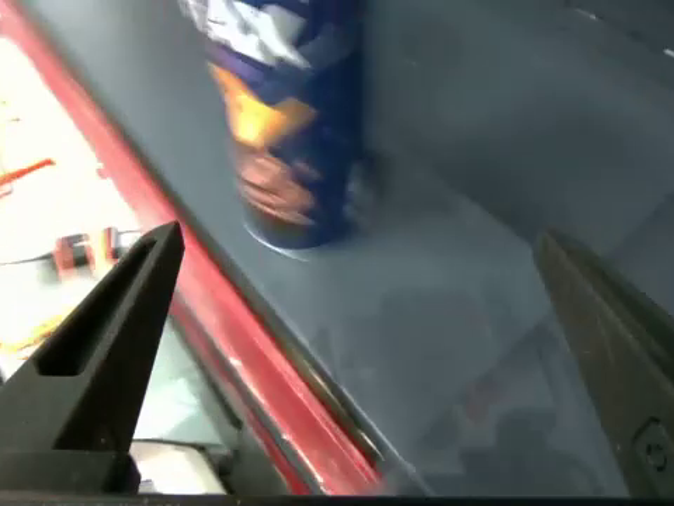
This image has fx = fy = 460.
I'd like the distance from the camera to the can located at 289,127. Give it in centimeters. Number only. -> 18.3
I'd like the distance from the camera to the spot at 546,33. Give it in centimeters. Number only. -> 33.3
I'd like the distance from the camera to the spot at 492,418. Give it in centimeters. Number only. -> 20.1
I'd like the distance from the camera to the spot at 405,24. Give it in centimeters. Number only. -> 35.5
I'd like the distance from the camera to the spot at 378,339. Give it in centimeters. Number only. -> 22.0
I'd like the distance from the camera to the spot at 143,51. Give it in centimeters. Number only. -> 36.1
